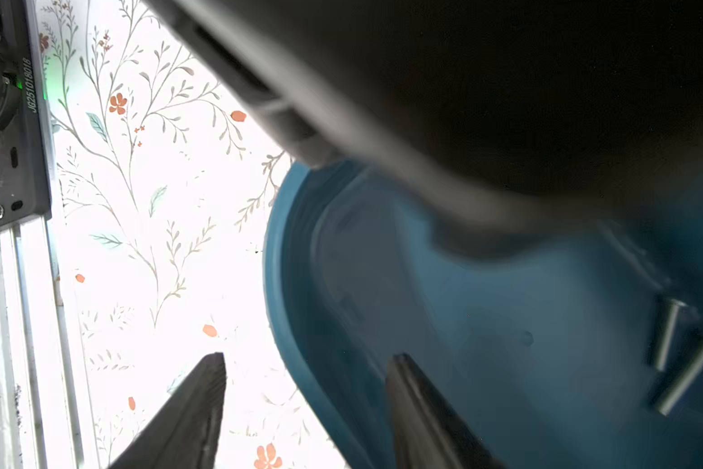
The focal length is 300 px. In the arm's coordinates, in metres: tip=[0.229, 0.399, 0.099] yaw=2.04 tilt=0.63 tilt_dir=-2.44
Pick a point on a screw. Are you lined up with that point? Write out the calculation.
Screw: pixel (661, 356)
Where the gripper would land if it went straight down: (313, 369)
Error right in the image ≈ 0.158 m
Error up in the image ≈ -0.014 m (as if seen from straight overhead; perspective puts the point's pixel above the landing spot)
Image right, in the arm's axes = (cos(yaw), sin(yaw)) = (cos(2.04), sin(2.04)) = (-0.452, 0.892)
Image up, in the arm's axes = (-sin(yaw), cos(yaw)) = (-0.892, -0.452)
Move = error right × image right + error up × image up = 0.158 × (-0.452, 0.892) + (-0.014) × (-0.892, -0.452) = (-0.059, 0.147) m
New position = tip + move = (0.229, 0.399) + (-0.059, 0.147) = (0.170, 0.546) m
Length of the move = √((-0.059)² + 0.147²) = 0.158 m
Lined up (within 0.02 m)? 0.158 ≥ 0.02, so no
